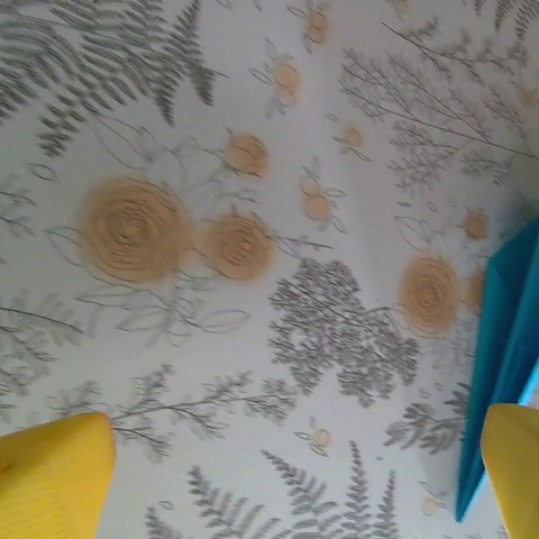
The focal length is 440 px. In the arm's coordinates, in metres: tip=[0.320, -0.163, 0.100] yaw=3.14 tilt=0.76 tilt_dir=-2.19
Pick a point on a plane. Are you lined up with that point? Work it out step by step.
Plane: at (532, 304)
Spot straight below the gripper: (191, 388)
Gap right in the image: about 0.176 m
Gap up in the image: about 0.033 m
Image right, in the arm's axes = (cos(yaw), sin(yaw)) = (cos(3.14), sin(3.14)) = (-1.000, 0.002)
Image up, in the arm's axes = (-sin(yaw), cos(yaw)) = (-0.002, -1.000)
Move = gap right * image right + gap up * image up = 0.176 * (-1.000, 0.002) + 0.033 * (-0.002, -1.000) = (-0.176, -0.033) m
Goal = tip + move = (0.320, -0.163) + (-0.176, -0.033) = (0.144, -0.196) m
Distance to move = sqrt((-0.176)^2 + (-0.033)^2) = 0.179 m
Lined up (within 0.02 m)? 0.179 >= 0.02, so no
